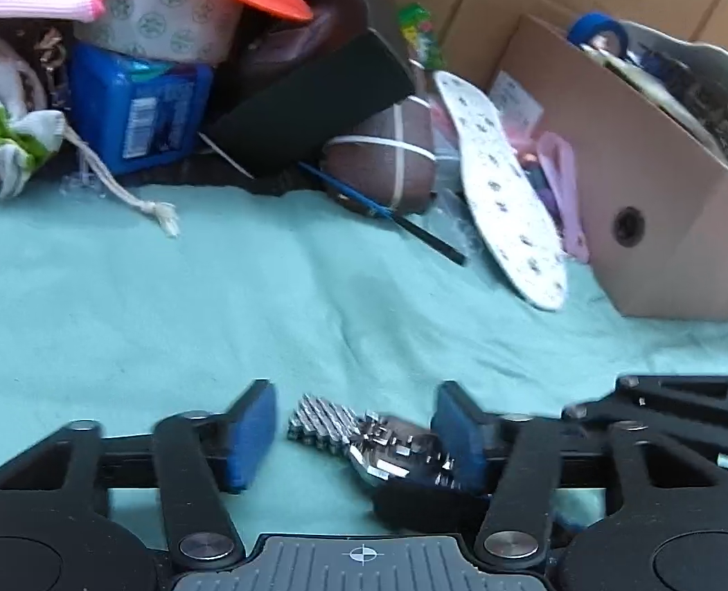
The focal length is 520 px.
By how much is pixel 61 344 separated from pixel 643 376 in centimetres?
20.1

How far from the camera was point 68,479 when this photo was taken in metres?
0.069

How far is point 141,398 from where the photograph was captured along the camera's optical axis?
0.153 m

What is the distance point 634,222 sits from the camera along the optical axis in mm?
299

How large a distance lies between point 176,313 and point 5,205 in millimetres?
96

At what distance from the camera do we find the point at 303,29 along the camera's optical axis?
22.5 centimetres

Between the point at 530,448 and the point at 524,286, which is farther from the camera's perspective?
the point at 524,286

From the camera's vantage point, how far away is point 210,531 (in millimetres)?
64

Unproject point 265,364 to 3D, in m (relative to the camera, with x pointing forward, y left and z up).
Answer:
(0.182, 0.035, -0.025)

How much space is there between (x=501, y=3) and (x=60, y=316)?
16.43 inches

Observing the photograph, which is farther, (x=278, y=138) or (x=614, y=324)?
(x=614, y=324)

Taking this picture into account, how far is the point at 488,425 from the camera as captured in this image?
0.374 feet

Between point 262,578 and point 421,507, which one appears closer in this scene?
point 262,578

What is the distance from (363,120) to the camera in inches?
9.49

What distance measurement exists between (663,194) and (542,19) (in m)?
0.239

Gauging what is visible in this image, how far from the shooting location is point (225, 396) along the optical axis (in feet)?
0.543

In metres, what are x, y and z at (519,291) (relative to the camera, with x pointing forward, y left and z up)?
(0.272, -0.084, 0.002)

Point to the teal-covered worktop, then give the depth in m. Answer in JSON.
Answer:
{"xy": [61, 301], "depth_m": 0.165}
